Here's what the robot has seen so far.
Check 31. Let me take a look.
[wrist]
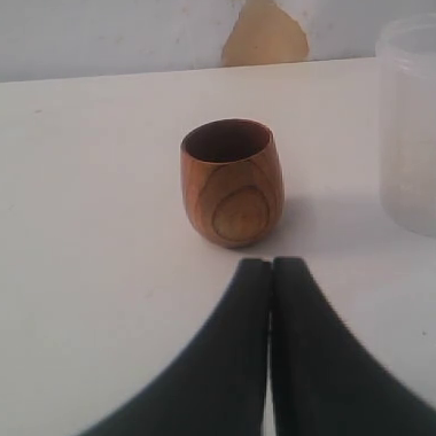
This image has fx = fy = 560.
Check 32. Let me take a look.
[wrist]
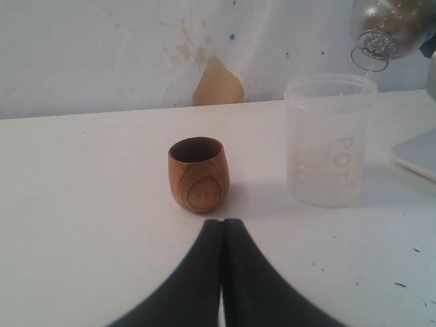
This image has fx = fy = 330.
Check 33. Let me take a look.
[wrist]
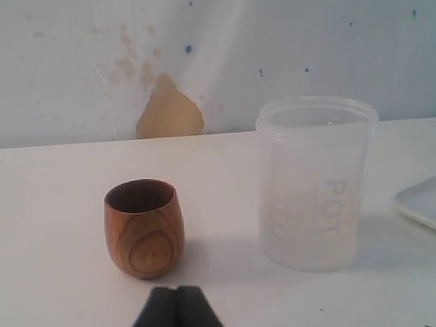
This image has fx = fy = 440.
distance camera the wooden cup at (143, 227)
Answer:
37.2 centimeters
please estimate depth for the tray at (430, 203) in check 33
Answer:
47.3 centimeters
